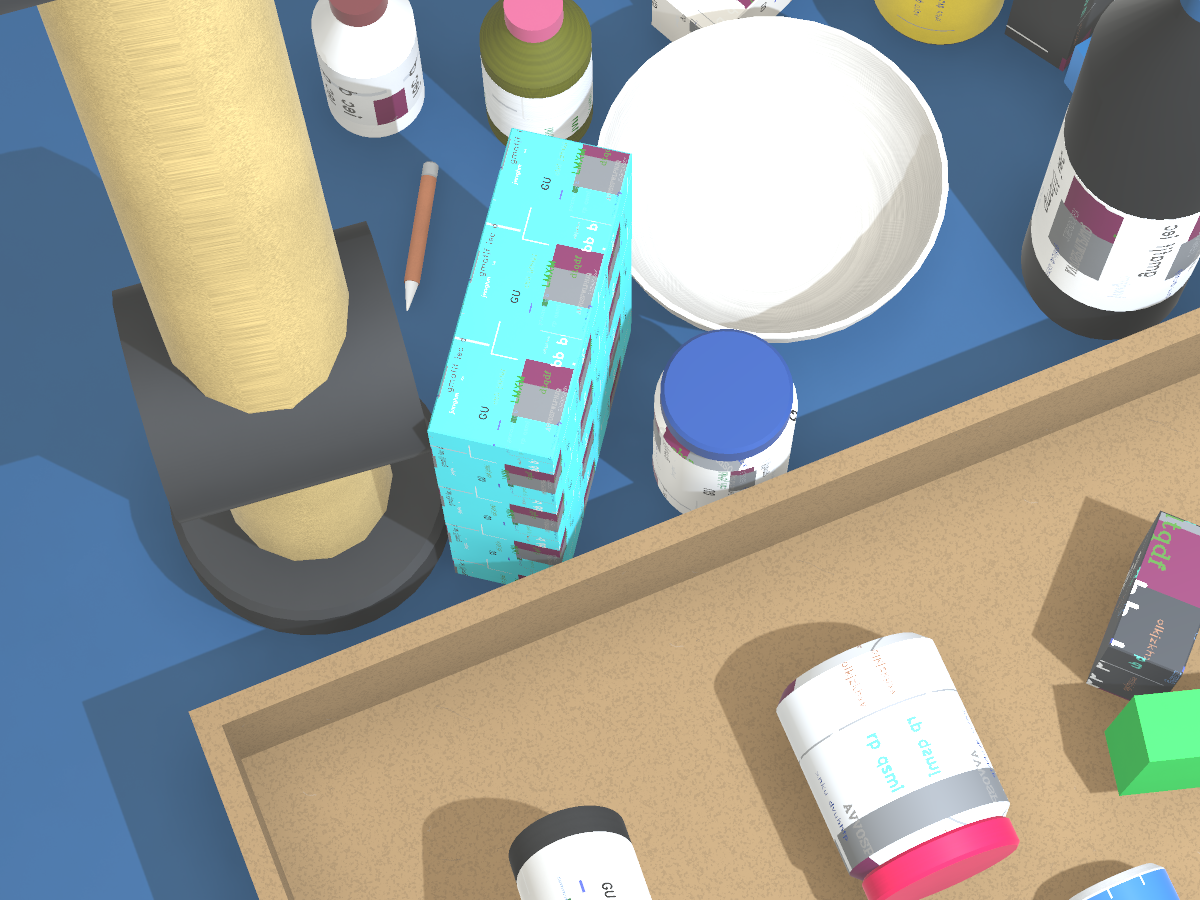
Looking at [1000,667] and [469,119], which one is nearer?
[1000,667]

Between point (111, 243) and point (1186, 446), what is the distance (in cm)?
57.8

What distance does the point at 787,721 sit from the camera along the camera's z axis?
4.451ft

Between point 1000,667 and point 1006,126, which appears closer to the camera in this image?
point 1000,667

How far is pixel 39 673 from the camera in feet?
4.673

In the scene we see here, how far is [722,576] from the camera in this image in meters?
1.435

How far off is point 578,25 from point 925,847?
0.454 metres

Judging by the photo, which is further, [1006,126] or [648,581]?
[1006,126]

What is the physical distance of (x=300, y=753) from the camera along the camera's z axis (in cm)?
140.6

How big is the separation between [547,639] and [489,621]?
72 millimetres

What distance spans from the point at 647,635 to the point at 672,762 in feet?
0.219

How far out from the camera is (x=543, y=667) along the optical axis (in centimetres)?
142.0

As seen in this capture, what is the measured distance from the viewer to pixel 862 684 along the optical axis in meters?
1.329

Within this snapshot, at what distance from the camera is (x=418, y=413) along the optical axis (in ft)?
4.066

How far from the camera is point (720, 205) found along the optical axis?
1.503 meters

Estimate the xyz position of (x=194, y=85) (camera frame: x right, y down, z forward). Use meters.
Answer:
(-0.147, -0.132, 1.016)

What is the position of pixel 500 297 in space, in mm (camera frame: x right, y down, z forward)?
(-44, -68, 1255)
